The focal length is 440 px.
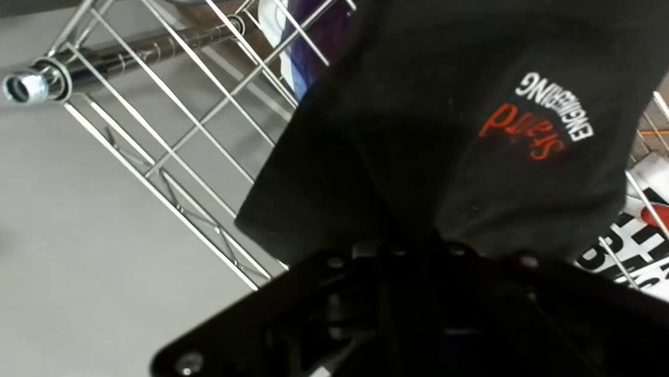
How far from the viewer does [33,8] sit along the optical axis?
623 mm

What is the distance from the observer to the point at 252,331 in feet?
0.31

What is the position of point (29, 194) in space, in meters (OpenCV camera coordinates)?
(-0.409, 0.008, 0.586)

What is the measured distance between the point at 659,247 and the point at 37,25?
1.04m

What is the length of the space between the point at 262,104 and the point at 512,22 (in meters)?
1.10

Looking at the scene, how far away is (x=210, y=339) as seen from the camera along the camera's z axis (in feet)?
0.30

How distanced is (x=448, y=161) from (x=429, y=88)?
2.7cm

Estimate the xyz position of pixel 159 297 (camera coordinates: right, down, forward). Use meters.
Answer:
(-0.246, 0.153, 0.614)

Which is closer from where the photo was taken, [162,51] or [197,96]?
[162,51]

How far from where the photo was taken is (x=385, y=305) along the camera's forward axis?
97 millimetres

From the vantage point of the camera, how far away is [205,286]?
68.0cm

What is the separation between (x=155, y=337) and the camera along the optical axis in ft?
1.88

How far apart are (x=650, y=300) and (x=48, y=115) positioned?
2.647ft

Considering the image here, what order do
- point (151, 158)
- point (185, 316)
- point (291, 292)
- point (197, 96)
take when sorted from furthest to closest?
point (197, 96), point (185, 316), point (151, 158), point (291, 292)

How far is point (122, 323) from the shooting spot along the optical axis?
55.7 cm

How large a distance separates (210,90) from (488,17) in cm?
100.6

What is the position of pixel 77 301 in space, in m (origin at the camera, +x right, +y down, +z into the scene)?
(-0.316, 0.139, 0.537)

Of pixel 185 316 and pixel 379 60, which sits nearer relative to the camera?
pixel 379 60

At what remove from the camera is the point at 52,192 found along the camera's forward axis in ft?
2.00

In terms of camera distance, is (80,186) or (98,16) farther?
(80,186)

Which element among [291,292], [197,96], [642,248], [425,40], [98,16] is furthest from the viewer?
[197,96]

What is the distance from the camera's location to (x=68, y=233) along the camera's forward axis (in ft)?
1.93

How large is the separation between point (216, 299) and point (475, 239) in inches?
22.62
